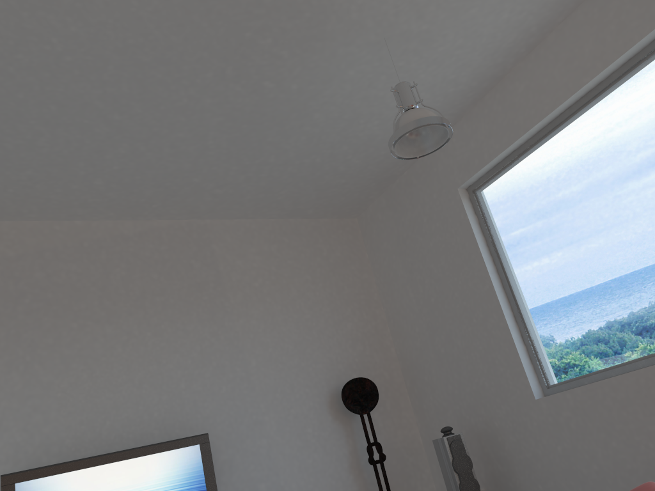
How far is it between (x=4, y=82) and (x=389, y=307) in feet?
12.6

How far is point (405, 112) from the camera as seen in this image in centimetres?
330

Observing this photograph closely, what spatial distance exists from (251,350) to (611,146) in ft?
10.6

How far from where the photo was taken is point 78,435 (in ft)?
13.4

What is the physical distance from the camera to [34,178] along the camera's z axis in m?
4.08

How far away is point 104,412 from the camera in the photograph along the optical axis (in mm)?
4235

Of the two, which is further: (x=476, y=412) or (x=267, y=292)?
(x=267, y=292)

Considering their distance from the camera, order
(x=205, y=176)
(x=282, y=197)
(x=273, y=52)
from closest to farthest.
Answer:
1. (x=273, y=52)
2. (x=205, y=176)
3. (x=282, y=197)

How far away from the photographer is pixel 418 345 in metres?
5.36

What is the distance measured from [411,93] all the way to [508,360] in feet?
7.44

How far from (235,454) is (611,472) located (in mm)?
2721

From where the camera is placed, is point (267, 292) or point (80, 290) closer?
point (80, 290)

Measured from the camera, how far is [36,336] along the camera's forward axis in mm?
4250

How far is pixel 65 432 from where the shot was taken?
4.06m

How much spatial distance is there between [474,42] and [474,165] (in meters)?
1.09

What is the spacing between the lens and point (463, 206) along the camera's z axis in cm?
478

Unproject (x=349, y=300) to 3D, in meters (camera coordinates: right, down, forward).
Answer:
(0.22, 0.55, 5.68)

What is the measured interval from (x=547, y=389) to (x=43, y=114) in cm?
394

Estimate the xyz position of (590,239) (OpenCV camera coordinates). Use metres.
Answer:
(1.81, -0.04, 3.92)

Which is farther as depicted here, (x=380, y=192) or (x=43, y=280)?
(x=380, y=192)

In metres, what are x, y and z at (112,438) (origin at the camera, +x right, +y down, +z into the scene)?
(-1.58, 1.43, 4.18)

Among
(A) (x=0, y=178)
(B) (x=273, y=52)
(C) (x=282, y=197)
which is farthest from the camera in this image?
(C) (x=282, y=197)

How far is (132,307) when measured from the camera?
4670 millimetres
